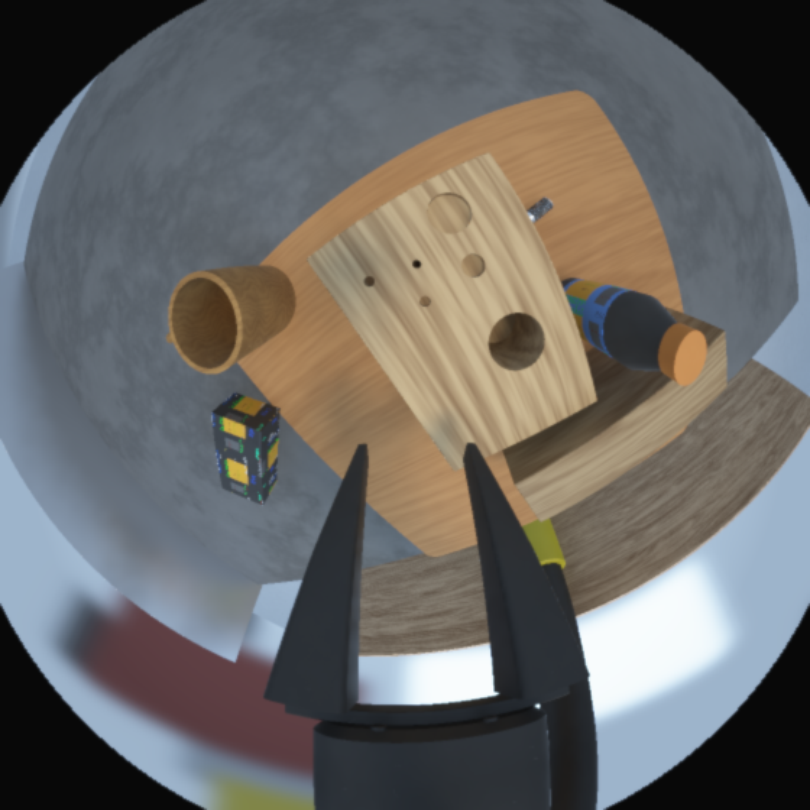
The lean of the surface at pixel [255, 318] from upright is 1°.
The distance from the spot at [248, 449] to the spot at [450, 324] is 0.225 meters.
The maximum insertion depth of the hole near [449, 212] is 0.006 meters.
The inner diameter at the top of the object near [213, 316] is 0.064 meters.
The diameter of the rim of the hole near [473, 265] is 0.013 meters.
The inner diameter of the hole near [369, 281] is 0.006 meters.
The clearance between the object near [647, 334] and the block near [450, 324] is 0.013 meters.
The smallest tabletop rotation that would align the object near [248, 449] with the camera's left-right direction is 72°.
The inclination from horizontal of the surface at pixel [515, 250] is 0°.
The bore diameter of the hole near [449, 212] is 0.024 meters.
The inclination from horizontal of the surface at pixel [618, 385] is 90°.
